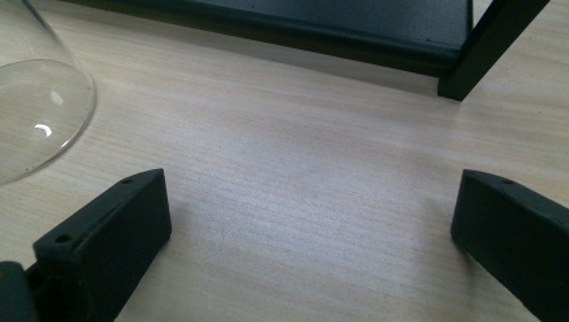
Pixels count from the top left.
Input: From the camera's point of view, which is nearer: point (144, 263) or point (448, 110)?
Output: Point (144, 263)
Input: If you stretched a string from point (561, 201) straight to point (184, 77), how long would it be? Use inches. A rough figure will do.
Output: About 6 in
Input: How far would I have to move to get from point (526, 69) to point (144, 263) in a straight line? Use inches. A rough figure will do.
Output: About 7 in
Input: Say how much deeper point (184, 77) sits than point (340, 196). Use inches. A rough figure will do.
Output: About 1 in
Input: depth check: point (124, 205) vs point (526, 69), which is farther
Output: Point (526, 69)
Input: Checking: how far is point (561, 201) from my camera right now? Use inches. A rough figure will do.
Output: About 4 in
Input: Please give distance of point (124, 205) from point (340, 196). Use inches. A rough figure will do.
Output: About 3 in
